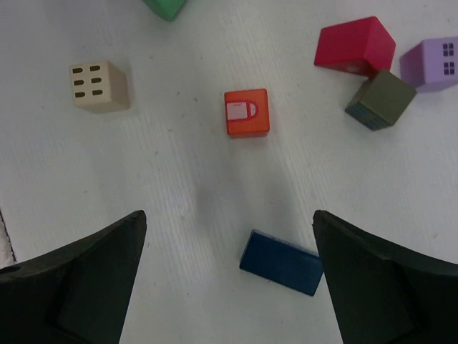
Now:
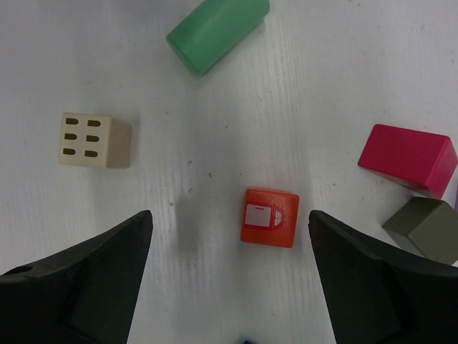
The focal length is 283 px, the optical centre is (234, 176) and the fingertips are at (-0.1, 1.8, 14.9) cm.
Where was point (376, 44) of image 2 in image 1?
out of view
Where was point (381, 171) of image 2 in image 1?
[332, 62]
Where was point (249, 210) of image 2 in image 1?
[229, 108]
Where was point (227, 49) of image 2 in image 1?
out of view
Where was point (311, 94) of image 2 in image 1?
[264, 17]
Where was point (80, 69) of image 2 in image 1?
[74, 39]
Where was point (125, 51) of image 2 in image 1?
[108, 16]
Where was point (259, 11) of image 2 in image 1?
out of view
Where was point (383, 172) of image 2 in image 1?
[334, 62]
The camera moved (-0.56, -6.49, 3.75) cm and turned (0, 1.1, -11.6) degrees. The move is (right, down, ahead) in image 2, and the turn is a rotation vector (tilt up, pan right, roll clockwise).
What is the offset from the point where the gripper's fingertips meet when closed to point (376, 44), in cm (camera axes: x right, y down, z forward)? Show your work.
Same point in image 1: out of view, so can't triangulate
Depth by eye ≈ 17.9 cm
Right of the camera ≈ 9.1 cm
Down from the camera ≈ -8.5 cm
Offset = (right, down, depth) - fingertips = (9.1, -8.5, 17.9) - (-0.1, 1.8, 14.9) = (9.2, -10.3, 3.0) cm
Between the fingers? no
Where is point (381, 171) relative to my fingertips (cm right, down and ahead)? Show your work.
Same point in image 1: (332, 62)
Lens distortion: small
With the camera's turn undone = (332, 62) rotated by (0, -1.1, 11.6) degrees = (347, 84)
Disparity in y = 84 - 171 = -87 px
Pixels from centre = 84 - 176 = -92 px
Depth = (focal length × move down - pixels from centre × move ahead) / disparity = (283 × (-6.49) - (-92) × 3.75) / (-87) = (-1836.67 - (-345)) / (-87) = -1491.67 / (-87) = 17.1 cm
Right of the camera = (x - centre x) × depth / focal length = (381 - 234) × 17.1 / 283 = 8.9 cm
Down from the camera = (y - centre y) × depth / focal length = (171 - 176) × 17.1 / 283 = -0.3 cm
Offset = (right, down, depth) - fingertips = (8.9, -0.3, 17.1) - (-0.1, 1.8, 14.9) = (9.0, -2.1, 2.2) cm
Between the fingers? no
